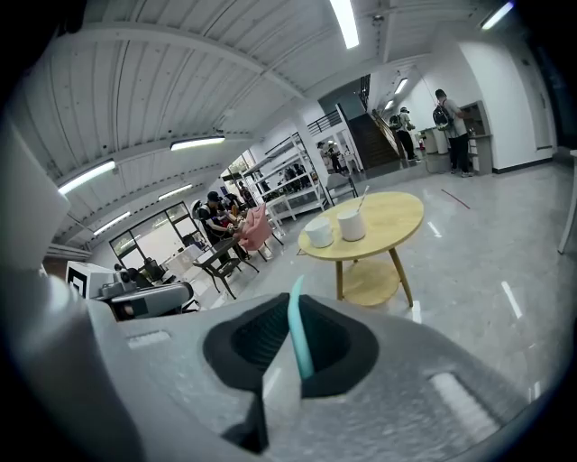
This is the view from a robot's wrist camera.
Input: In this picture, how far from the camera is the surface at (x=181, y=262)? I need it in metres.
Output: Estimated at 2.826 m.
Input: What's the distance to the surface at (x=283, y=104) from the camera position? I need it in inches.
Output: I'd say 111.8 in.
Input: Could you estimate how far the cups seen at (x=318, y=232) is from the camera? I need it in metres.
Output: Roughly 0.484 m.
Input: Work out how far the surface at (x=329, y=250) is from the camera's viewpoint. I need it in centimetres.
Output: 48.2 cm, roughly.
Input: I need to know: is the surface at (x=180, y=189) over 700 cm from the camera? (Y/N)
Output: N
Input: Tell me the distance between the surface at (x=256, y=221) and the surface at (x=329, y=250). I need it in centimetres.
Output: Approximately 235.7 cm.
